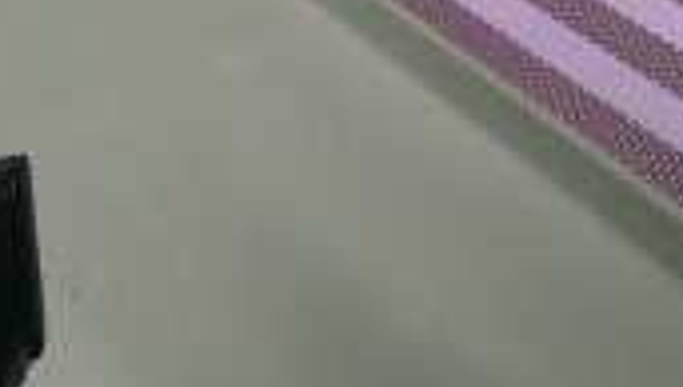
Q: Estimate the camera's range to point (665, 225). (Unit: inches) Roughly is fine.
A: Estimated at 6 inches.
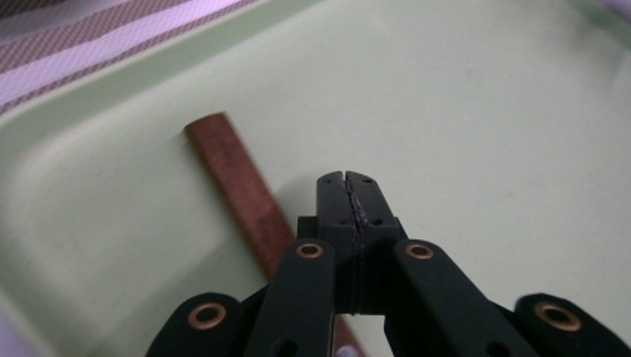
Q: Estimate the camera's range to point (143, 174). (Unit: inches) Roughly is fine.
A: Estimated at 4 inches.
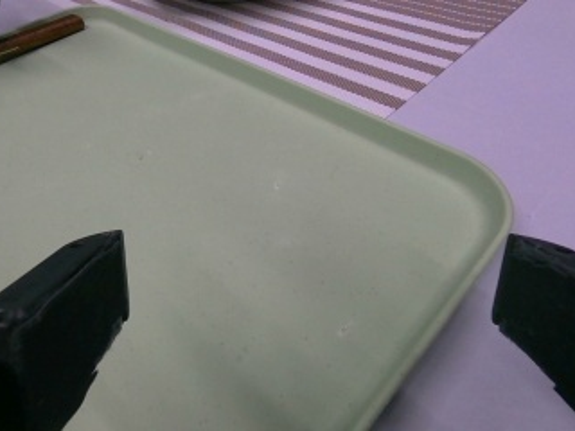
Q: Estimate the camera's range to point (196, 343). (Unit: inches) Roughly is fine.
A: Estimated at 5 inches.
